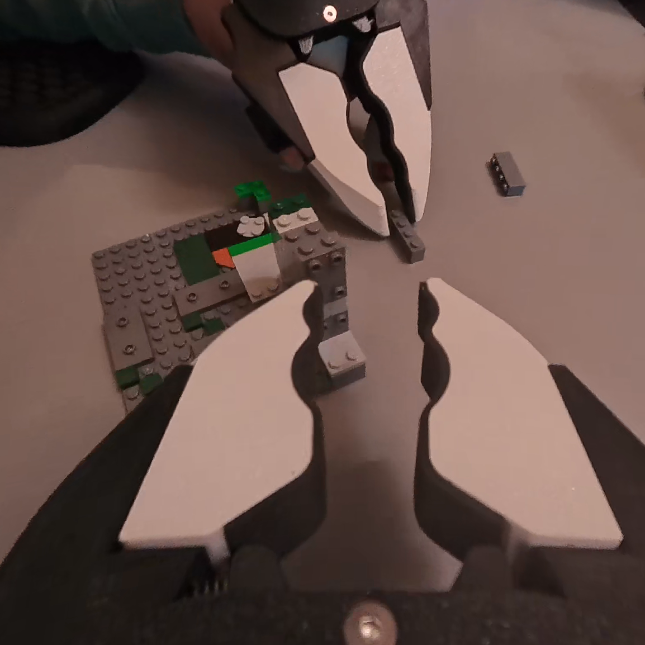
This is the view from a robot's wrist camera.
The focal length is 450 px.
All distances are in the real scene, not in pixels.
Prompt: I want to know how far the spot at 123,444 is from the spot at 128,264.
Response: 7.2 inches

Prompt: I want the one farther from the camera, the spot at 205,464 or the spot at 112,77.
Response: the spot at 112,77

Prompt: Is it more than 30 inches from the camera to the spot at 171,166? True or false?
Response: false

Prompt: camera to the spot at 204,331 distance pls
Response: 8.5 inches

